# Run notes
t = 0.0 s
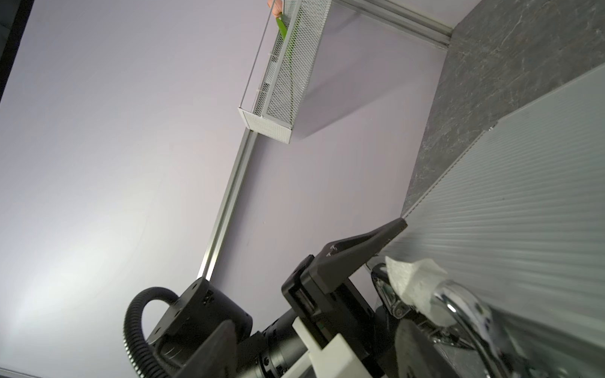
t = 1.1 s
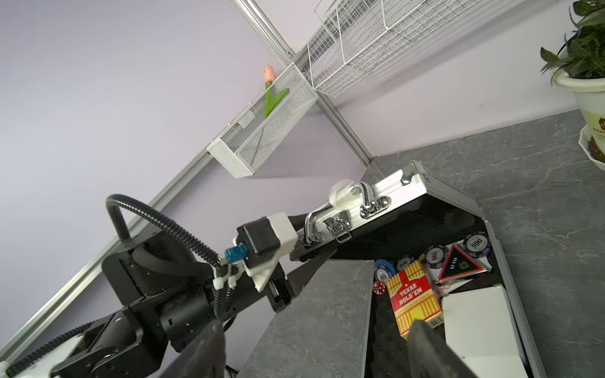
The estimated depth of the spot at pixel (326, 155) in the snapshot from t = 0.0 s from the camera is 612mm.
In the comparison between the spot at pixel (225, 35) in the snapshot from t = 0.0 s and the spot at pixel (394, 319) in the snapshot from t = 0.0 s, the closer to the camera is the spot at pixel (394, 319) in the snapshot from t = 0.0 s.
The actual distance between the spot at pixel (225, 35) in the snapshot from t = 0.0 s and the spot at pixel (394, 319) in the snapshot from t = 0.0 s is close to 663mm.
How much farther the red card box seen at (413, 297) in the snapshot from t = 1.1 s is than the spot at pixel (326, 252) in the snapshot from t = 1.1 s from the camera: 48mm.
